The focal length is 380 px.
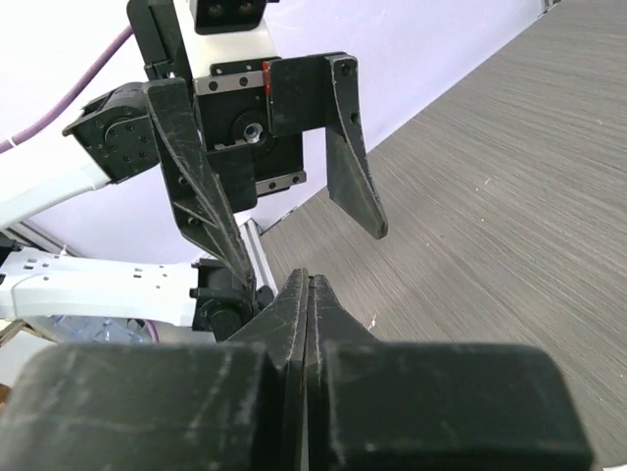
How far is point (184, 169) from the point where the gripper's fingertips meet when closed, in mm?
114

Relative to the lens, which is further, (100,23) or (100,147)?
(100,23)

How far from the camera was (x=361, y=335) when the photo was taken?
0.281 ft

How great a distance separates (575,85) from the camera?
52.9 cm

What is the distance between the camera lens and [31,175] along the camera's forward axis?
334 mm

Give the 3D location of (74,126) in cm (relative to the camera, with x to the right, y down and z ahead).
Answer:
(-19.3, -8.7, 30.5)

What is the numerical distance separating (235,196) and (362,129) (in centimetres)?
54.4

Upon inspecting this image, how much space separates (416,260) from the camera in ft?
1.615

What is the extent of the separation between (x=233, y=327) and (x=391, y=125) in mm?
528

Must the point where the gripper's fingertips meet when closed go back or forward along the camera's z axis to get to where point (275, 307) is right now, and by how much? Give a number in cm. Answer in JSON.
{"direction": "back", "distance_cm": 4.5}

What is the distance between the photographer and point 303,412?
6.7 cm

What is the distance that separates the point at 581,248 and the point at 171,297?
0.434 metres

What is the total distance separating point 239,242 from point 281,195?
57.4 cm

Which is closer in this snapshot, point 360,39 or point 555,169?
point 555,169

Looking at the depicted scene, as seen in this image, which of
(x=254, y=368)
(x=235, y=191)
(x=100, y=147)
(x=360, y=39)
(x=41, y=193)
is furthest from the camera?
(x=360, y=39)

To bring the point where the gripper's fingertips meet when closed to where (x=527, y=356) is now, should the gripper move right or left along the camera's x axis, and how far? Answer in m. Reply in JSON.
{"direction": "right", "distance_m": 0.022}

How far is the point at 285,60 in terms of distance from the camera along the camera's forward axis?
24.5 cm

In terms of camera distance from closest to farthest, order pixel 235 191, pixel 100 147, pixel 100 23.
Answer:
pixel 235 191 → pixel 100 147 → pixel 100 23

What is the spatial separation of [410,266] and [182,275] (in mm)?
281

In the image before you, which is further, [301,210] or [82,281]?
[301,210]

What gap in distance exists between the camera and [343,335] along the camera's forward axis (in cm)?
8.5

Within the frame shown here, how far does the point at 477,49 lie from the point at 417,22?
14.8cm

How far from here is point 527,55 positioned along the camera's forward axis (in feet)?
2.066

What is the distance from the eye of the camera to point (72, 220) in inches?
26.91

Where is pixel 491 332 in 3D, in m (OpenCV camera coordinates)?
(0.178, 0.098, 0.384)

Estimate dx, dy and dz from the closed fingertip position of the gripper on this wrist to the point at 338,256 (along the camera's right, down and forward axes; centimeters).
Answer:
(3.8, 1.4, 42.9)

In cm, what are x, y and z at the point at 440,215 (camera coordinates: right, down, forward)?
(17.0, -2.7, 51.8)
